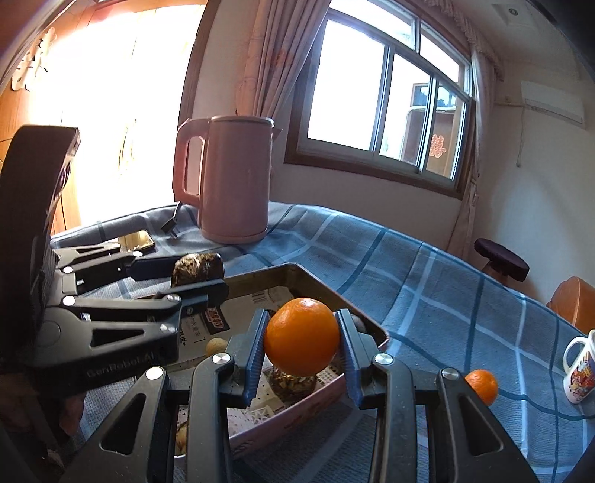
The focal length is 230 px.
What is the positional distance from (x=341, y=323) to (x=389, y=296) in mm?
225

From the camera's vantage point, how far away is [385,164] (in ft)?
4.55

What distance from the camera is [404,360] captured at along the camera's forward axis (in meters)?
0.20

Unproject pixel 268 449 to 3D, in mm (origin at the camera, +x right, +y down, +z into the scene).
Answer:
(-22, 136, 116)

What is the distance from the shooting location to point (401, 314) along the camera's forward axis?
0.27 metres

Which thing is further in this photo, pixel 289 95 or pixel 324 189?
pixel 324 189

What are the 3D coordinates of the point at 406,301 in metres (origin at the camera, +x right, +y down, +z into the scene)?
(0.148, 0.063, 0.288)

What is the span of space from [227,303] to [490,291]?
0.40 meters

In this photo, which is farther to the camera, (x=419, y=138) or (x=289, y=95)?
(x=419, y=138)

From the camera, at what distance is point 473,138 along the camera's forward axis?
1.48m

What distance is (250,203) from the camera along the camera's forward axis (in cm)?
38.8

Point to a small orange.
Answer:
[482,385]

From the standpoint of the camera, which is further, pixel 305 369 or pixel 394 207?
pixel 394 207

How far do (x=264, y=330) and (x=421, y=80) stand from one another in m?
2.01

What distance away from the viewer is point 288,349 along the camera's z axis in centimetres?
9.1

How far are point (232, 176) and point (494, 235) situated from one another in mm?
2510

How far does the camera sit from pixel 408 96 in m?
1.23

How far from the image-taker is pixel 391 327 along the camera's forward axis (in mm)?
248
